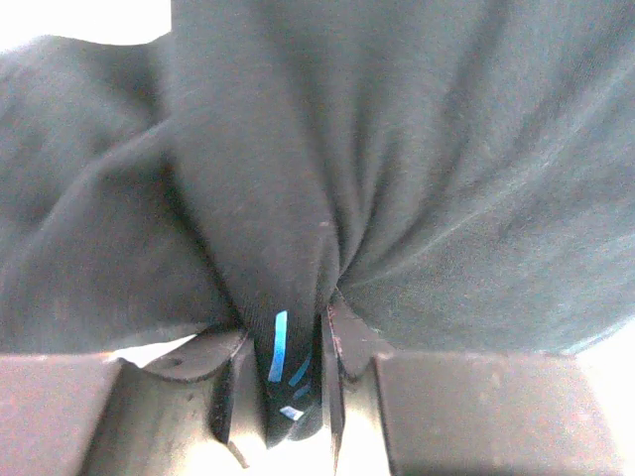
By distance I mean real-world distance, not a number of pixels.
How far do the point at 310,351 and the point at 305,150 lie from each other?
6.0 cm

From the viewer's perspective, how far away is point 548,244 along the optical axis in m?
0.183

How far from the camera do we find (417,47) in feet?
0.437

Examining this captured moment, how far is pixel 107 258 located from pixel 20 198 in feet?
0.145

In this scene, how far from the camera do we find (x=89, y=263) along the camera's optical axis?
0.361 feet

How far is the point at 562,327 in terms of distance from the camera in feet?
0.693

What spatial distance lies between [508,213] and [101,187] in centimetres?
15.9

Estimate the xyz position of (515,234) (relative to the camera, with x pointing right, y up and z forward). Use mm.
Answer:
(92, 5, 176)

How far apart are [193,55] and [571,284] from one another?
0.663ft

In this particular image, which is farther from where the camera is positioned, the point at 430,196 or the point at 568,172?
the point at 568,172

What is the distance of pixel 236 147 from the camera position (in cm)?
10.9

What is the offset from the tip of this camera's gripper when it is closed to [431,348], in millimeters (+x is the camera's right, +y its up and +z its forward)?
(64, -35, 44)

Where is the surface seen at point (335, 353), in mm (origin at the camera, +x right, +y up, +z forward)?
(5, -22, 79)

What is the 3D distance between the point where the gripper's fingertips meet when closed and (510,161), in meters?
0.096

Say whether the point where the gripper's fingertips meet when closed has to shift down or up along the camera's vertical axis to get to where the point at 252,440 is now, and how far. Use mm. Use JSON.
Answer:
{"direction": "down", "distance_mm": 24}

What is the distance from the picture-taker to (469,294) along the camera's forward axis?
18.4 centimetres

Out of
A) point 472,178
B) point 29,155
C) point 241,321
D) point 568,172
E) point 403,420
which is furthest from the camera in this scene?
point 568,172

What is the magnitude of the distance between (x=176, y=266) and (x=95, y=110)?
6.1cm

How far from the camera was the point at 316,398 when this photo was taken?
11.4 centimetres

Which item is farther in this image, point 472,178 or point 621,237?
point 621,237

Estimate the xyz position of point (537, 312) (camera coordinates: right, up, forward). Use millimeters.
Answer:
(118, -36, 202)

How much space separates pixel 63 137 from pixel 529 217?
18.9cm

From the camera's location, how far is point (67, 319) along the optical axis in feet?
0.364

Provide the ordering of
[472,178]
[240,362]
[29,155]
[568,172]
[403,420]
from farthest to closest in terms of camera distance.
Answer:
[568,172], [472,178], [29,155], [240,362], [403,420]

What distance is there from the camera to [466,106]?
0.465 feet

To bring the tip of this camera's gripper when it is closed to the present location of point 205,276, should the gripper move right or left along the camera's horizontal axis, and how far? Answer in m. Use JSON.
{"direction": "left", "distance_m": 0.026}

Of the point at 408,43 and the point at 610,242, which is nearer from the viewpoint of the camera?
the point at 408,43
